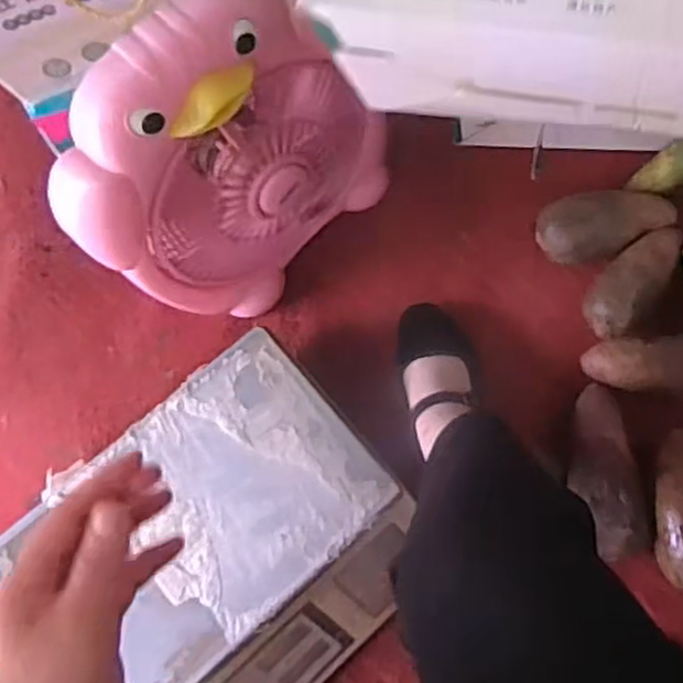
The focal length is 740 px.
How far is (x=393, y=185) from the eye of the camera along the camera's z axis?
921 millimetres

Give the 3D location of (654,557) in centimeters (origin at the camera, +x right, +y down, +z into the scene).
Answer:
(32.8, 22.4, 74.7)

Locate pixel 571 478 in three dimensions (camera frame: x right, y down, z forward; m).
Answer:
(0.237, 0.137, 0.738)

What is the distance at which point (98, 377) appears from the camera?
37.75 inches

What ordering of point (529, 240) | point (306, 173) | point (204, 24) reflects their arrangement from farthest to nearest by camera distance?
point (529, 240), point (306, 173), point (204, 24)

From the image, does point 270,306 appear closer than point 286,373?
No

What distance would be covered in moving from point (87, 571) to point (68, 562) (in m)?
0.018

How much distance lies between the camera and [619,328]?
2.583 ft

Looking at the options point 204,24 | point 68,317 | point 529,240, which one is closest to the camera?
point 204,24

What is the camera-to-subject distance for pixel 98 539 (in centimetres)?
39.7

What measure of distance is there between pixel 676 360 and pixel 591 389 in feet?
0.333

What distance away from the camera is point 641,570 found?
75.4 centimetres

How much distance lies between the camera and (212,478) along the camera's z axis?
79.2 centimetres

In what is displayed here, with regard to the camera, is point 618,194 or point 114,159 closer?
point 114,159

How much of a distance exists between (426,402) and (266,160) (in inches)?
11.50

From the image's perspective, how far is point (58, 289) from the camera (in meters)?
0.995

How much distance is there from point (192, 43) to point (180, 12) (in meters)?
0.025

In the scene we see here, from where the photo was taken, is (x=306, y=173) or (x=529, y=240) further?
(x=529, y=240)

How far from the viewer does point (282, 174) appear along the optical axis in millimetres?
759

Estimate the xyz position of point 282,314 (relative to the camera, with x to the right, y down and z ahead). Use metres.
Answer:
(-0.062, -0.038, 0.928)

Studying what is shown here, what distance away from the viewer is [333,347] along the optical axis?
93.0 centimetres

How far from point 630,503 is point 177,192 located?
0.546m

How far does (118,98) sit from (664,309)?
57.9 cm
